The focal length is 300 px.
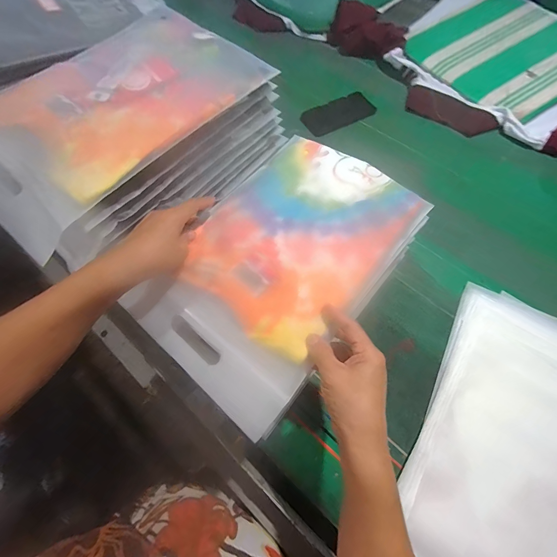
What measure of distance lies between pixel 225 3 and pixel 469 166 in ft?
2.959

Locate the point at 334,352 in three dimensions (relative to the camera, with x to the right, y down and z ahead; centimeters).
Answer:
(5.8, 7.6, 30.5)

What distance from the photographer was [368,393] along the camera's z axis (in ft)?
0.899

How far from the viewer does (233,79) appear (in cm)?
37.4

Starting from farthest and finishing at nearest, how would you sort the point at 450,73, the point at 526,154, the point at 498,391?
the point at 450,73 → the point at 526,154 → the point at 498,391

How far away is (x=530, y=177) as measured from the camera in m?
0.642

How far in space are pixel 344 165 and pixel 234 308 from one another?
0.256m

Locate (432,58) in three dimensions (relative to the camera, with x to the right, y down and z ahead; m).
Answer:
(0.386, -0.552, 0.750)

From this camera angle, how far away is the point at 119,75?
36.7 centimetres

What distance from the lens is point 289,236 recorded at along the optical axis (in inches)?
15.02

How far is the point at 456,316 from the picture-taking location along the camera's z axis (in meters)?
0.474

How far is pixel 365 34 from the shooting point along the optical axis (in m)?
0.771

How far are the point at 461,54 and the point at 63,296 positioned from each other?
1000mm

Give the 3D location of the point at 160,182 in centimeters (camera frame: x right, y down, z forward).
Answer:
(-14.3, -11.7, 36.4)

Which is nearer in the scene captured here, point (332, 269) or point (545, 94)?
point (332, 269)

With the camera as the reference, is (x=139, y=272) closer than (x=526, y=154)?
Yes

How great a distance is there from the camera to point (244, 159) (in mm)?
454

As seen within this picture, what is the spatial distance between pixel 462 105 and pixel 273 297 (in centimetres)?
68.7

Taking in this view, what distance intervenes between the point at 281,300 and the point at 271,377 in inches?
3.39

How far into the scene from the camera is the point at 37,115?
1.111 feet

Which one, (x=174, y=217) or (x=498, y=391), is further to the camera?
(x=498, y=391)

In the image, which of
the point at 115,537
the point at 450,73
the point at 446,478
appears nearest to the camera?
the point at 115,537

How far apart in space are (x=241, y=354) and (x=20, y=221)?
0.278m
